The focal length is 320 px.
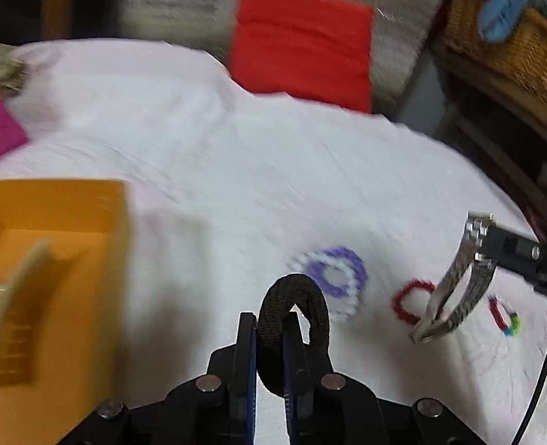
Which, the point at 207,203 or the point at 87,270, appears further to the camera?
the point at 207,203

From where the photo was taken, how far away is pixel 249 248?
0.288 m

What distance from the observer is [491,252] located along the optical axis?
0.481ft

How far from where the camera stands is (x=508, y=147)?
82.5cm

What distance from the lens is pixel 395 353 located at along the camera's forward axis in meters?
0.238

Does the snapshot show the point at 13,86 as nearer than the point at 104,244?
No

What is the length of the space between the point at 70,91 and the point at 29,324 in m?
0.429

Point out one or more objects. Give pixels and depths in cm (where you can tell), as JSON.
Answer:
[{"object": "black hair tie", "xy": [295, 309]}, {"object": "wicker basket", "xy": [516, 37]}, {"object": "beige hair clip", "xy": [7, 299], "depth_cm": 15.9}, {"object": "red cushion", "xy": [300, 37], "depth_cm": 72.6}, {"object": "pink cloth", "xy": [213, 176], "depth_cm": 36.0}]

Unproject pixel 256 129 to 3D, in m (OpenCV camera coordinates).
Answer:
(-0.026, -0.148, 0.491)

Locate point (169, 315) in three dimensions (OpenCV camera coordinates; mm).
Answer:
(-78, 70, 221)

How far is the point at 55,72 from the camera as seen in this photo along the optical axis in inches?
16.32

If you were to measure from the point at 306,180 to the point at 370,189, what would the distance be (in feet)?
0.313

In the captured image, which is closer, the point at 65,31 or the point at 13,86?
the point at 13,86

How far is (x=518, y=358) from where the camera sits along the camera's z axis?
25.9 centimetres

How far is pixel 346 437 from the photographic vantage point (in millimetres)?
58

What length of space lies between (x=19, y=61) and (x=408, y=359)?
67.7 cm

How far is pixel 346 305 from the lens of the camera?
0.867ft

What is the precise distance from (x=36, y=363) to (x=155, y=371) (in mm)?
89
